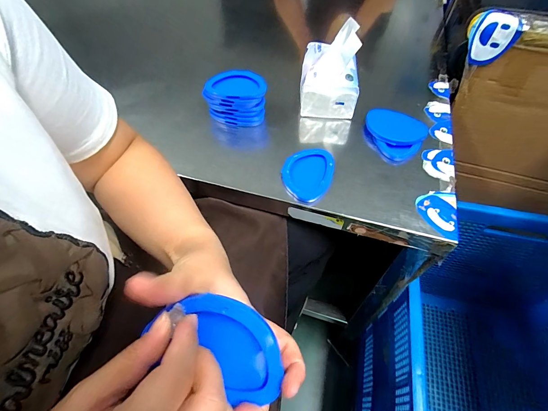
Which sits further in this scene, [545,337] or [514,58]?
[545,337]

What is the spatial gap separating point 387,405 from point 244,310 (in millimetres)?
711

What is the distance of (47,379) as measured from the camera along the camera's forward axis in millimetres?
180

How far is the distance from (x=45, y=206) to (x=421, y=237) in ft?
1.266

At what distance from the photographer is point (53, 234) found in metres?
0.183

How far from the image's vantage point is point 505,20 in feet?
1.582

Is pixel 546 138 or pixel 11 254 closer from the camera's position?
pixel 11 254

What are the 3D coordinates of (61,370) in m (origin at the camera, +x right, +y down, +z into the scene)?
(-0.140, 0.109, 0.192)

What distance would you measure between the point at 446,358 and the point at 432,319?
0.118 metres

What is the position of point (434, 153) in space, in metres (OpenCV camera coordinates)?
(0.249, -0.081, 0.451)

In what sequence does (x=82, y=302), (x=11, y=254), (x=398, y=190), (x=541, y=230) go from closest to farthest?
(x=11, y=254), (x=82, y=302), (x=398, y=190), (x=541, y=230)

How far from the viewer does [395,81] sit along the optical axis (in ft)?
4.457

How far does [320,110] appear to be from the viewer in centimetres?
49.2

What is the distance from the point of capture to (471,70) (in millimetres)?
542

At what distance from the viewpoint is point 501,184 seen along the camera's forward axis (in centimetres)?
69.9

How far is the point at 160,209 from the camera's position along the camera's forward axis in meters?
0.284

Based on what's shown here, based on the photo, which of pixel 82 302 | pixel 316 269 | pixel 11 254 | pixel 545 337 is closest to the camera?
pixel 11 254

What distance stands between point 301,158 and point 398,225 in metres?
0.168

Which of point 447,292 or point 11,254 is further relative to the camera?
point 447,292

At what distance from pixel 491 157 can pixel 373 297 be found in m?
0.423

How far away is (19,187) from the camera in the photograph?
0.170 m

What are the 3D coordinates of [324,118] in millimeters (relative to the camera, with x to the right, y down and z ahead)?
(88, -152, 506)

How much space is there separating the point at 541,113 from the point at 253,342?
2.298ft
